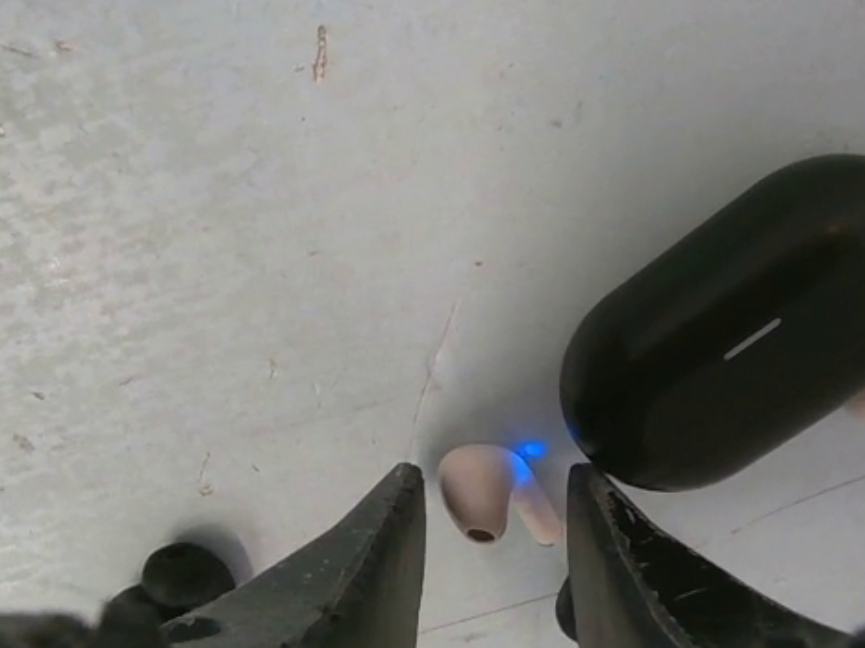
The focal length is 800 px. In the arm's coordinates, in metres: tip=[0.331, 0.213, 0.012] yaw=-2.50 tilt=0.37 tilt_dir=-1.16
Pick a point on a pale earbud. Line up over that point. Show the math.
Pale earbud: at (486, 476)
Spot straight below the gripper: (491, 476)
Error right in the image: about -0.002 m
Error up in the image: about 0.001 m
Image right, in the arm's axes = (cos(yaw), sin(yaw)) = (cos(-2.50), sin(-2.50)) = (-0.801, -0.598)
Image up, in the arm's axes = (-sin(yaw), cos(yaw)) = (0.598, -0.801)
Move = error right * image right + error up * image up = -0.002 * (-0.801, -0.598) + 0.001 * (0.598, -0.801) = (0.002, 0.000) m
Goal = tip + move = (0.331, 0.213) + (0.002, 0.000) = (0.333, 0.213) m
Distance to move = sqrt(0.002^2 + 0.000^2) = 0.002 m
Lined up already (within 0.02 m)? 0.002 < 0.02, so yes
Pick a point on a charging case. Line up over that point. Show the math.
Charging case: at (786, 306)
Spot straight below the gripper: (491, 476)
Error right in the image: about 0.044 m
Error up in the image: about 0.040 m
Image right, in the arm's axes = (cos(yaw), sin(yaw)) = (cos(-2.50), sin(-2.50)) = (-0.801, -0.598)
Image up, in the arm's axes = (-sin(yaw), cos(yaw)) = (0.598, -0.801)
Move = error right * image right + error up * image up = 0.044 * (-0.801, -0.598) + 0.040 * (0.598, -0.801) = (-0.011, -0.058) m
Goal = tip + move = (0.331, 0.213) + (-0.011, -0.058) = (0.320, 0.155) m
Distance to move = sqrt((-0.011)^2 + (-0.058)^2) = 0.059 m
Lined up already (within 0.02 m)? 0.059 >= 0.02, so no
